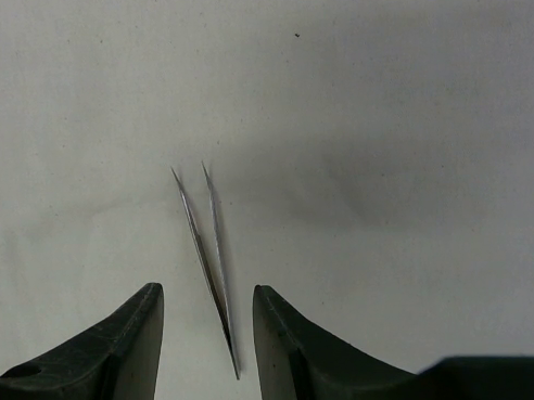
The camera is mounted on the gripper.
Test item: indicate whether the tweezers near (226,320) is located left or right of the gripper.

Right

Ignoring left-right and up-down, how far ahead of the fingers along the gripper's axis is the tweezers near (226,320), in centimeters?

2.6 centimeters

